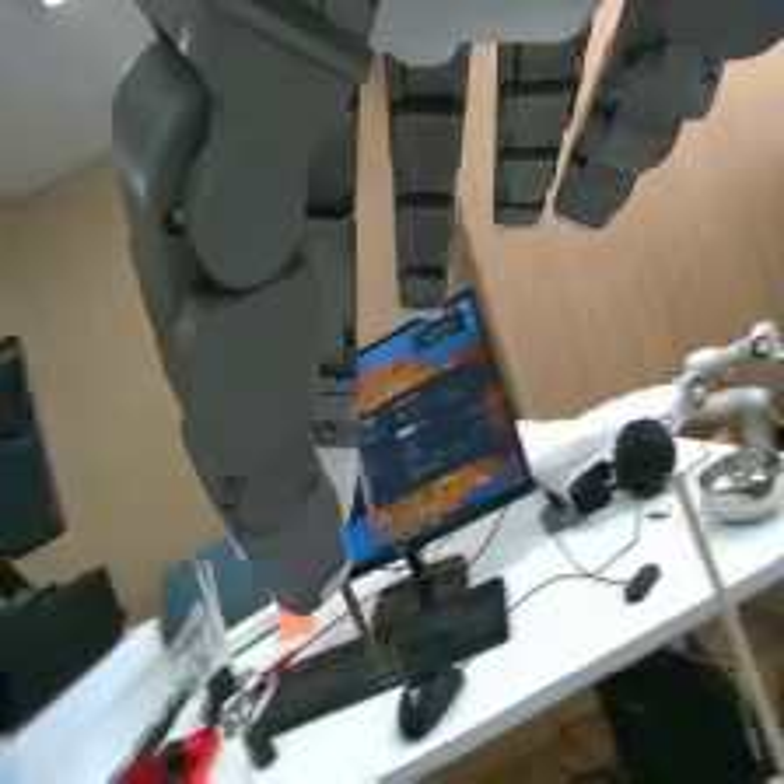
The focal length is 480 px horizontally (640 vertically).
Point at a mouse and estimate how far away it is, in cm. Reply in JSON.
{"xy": [425, 698], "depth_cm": 60.8}
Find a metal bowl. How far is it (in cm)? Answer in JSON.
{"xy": [747, 484], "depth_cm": 65.5}
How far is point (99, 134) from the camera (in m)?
2.433
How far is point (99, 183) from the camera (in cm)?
266.2
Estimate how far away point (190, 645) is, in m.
0.973
